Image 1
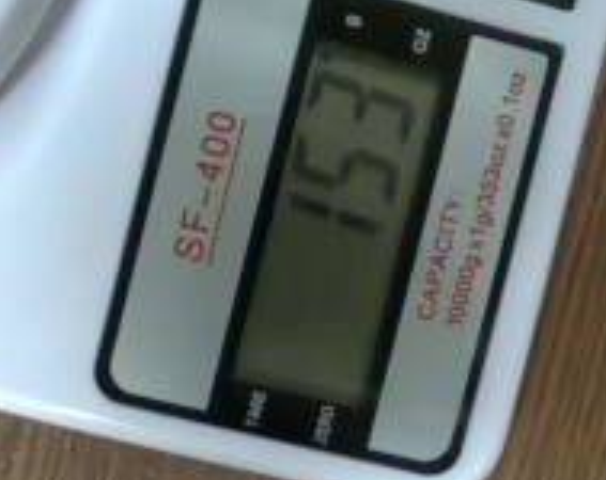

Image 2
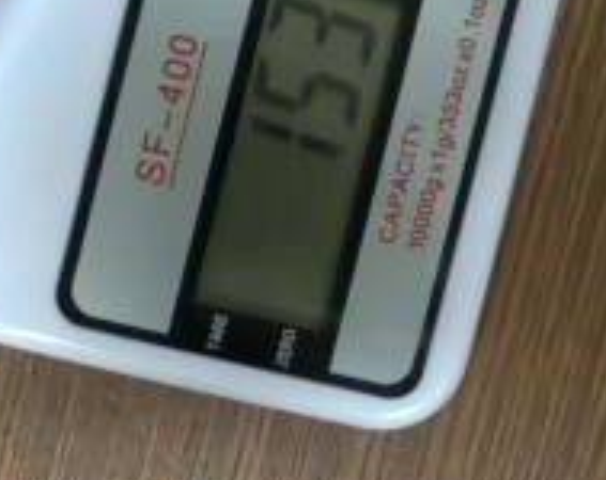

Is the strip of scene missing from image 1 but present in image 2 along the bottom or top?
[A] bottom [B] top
A
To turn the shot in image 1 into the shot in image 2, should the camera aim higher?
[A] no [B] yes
A
